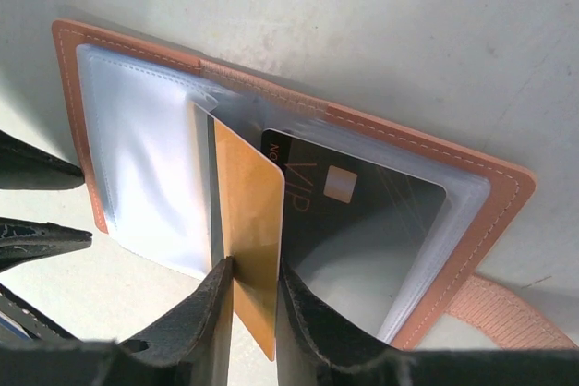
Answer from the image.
(1) Switching this landscape shot to portrait by rotating it 90 degrees to the left, is the black card seen at (361,199) above or below the gold card seen at (246,212)?
Solution: above
(2) Seen from the camera, which direction should I sweep my arm to get from the gold card seen at (246,212) over to the black card seen at (361,199): right or left?
Solution: right
